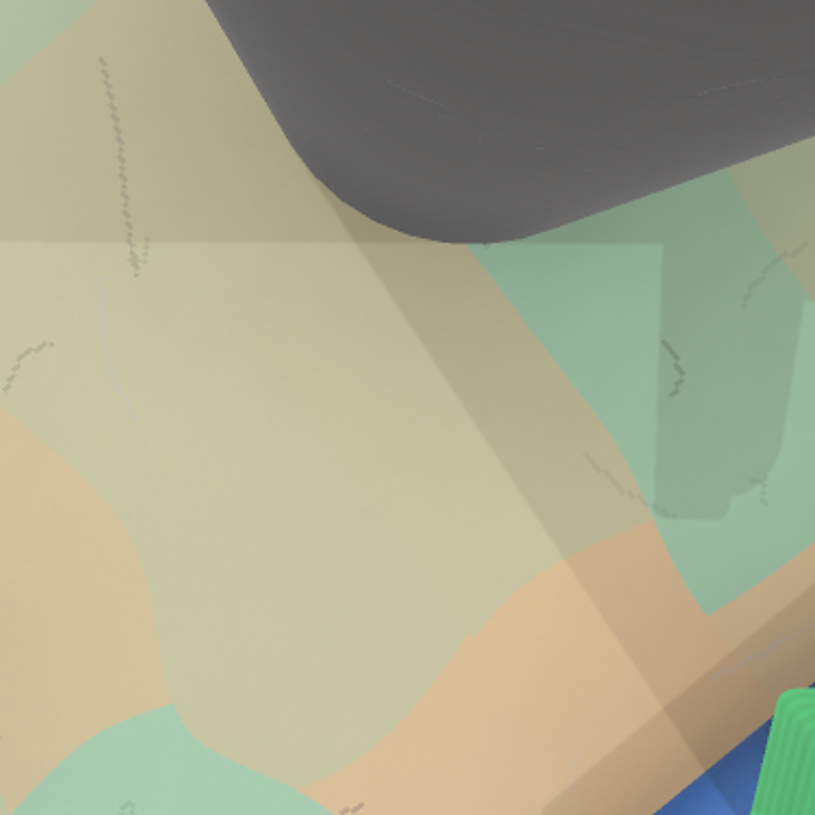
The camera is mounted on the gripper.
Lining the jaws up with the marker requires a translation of 0.049 m right and 0.017 m down.
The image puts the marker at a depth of 0.112 m.
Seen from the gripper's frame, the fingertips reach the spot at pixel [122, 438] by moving 0.025 m left, 0.019 m up and 0.045 m forward.
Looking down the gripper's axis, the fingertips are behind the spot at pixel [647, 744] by 0.029 m.
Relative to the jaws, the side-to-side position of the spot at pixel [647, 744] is 0.045 m right.
